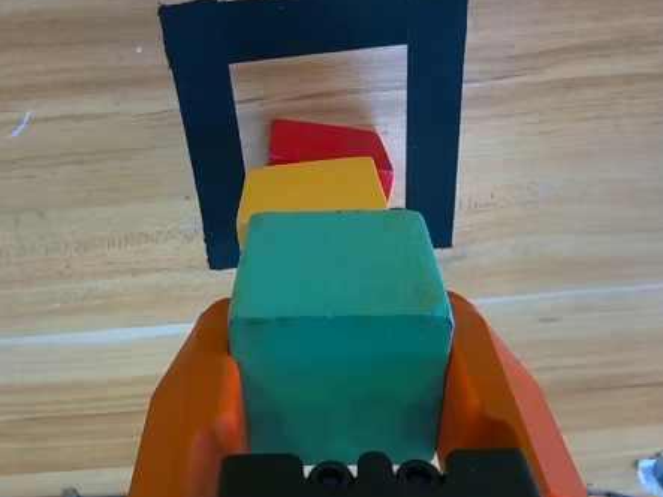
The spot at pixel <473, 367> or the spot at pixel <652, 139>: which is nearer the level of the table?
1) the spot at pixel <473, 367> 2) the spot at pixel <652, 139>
2
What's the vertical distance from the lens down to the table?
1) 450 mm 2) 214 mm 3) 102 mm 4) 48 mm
2
